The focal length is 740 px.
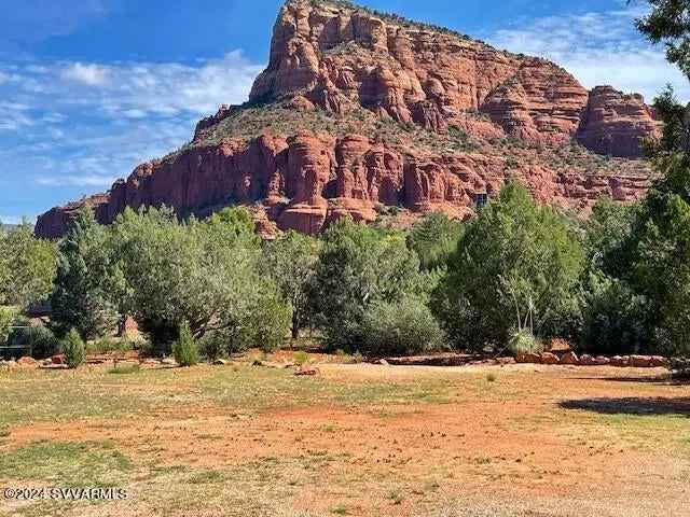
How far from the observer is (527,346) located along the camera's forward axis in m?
33.4

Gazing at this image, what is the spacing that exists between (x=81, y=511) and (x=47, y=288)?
2008 inches

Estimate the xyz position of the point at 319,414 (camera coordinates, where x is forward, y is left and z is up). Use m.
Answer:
(16.59, 0.57, -3.48)

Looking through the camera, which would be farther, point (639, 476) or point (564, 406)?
point (564, 406)

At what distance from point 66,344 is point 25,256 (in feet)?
57.7

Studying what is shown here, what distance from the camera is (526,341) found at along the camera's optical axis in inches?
1315

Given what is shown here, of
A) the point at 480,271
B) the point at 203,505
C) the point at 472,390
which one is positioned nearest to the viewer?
the point at 203,505

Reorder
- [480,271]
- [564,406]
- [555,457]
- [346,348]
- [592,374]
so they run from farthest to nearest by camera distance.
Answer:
[346,348], [480,271], [592,374], [564,406], [555,457]

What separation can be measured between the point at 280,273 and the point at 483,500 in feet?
134

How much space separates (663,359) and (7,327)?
27032 millimetres

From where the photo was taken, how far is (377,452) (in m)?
11.9

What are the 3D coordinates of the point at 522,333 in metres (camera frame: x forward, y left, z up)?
(33.75, -8.05, -3.40)

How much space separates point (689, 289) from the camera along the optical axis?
20.2 m

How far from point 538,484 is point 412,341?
96.9 feet

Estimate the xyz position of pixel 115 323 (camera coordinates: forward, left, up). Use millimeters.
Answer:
(51750, 15945, -4540)

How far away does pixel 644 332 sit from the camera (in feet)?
112

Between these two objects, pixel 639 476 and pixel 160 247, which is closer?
pixel 639 476

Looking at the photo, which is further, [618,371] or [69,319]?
[69,319]

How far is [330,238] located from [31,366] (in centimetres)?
2094

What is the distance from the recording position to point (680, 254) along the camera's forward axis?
20.7 metres

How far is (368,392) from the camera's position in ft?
69.1

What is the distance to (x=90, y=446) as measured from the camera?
1253cm

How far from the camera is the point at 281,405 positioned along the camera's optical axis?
18.2m
